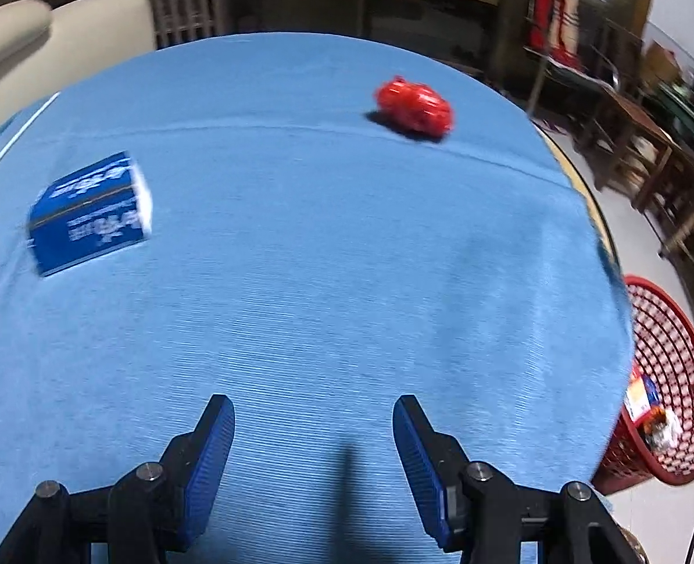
What's the front-to-back distance from the blue cloth at pixel (311,261) to the spot at (401,117), relative to the camera? [m] -> 0.098 metres
how far away is the spot at (210,275) from the camera in this shot
[m] -> 0.203 metres
What distance separates the spot at (325,247) from the spot at (197,178)? [m] -> 0.128 metres
Estimate the camera's range to the red wad at pixel (414,106). [m] -> 0.301 metres
Need depth of the blue box at pixel (90,212) from the camera. [m] -> 0.189 metres
What's the camera depth reading for the spot at (16,335)? [m] -> 0.160 metres
